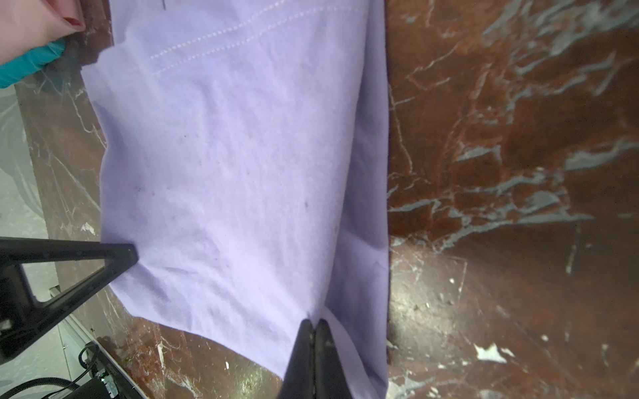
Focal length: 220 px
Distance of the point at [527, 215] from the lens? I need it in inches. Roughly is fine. 4
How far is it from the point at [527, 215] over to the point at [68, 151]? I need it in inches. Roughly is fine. 20
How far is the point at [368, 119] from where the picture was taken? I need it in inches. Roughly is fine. 5
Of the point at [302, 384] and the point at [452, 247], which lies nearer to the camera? point at [302, 384]
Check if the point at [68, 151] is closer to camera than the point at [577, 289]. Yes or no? No
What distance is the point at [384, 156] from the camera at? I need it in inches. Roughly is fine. 5
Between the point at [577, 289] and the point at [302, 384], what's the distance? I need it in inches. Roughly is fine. 5
